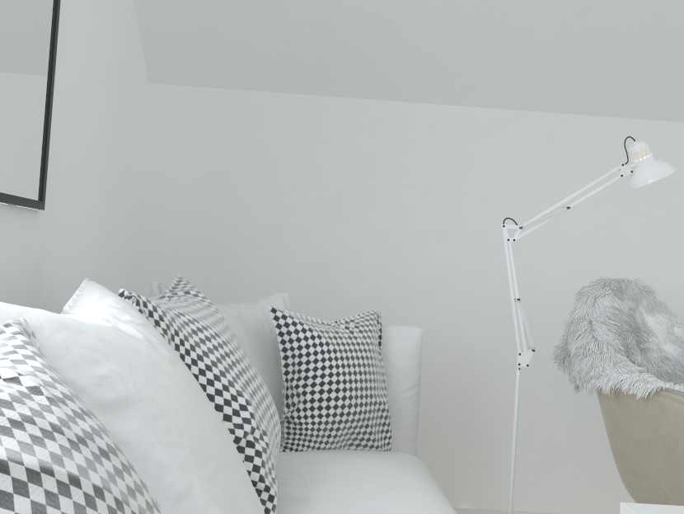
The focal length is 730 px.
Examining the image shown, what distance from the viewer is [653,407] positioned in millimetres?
1971

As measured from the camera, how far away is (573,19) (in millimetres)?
2611

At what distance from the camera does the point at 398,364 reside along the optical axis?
2.25 meters

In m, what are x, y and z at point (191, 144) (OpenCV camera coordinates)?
(-0.61, -0.45, 2.92)

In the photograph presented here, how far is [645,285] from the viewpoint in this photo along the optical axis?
251 centimetres

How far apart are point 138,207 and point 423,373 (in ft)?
4.34

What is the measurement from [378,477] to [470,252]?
144cm

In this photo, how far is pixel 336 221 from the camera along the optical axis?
2959 mm

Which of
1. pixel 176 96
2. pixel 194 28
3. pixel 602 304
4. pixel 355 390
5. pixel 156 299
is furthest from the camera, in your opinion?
pixel 176 96

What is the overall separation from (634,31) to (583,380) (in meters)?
1.31

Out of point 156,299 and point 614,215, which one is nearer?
point 156,299

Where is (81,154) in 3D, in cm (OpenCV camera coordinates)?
(-75, -30, 208)

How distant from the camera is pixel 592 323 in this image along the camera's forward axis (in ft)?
7.65

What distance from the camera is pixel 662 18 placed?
8.54ft

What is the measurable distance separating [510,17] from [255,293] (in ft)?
4.65

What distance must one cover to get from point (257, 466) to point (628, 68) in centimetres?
222

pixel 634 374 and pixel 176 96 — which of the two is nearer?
pixel 634 374

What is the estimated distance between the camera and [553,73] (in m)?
2.83

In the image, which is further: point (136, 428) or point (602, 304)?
point (602, 304)

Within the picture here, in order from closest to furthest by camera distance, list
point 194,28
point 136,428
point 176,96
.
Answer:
1. point 136,428
2. point 194,28
3. point 176,96

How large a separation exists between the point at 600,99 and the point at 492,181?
0.53 meters

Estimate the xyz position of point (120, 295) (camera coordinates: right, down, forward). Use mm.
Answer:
(-395, 69, 1294)

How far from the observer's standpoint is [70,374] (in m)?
0.84
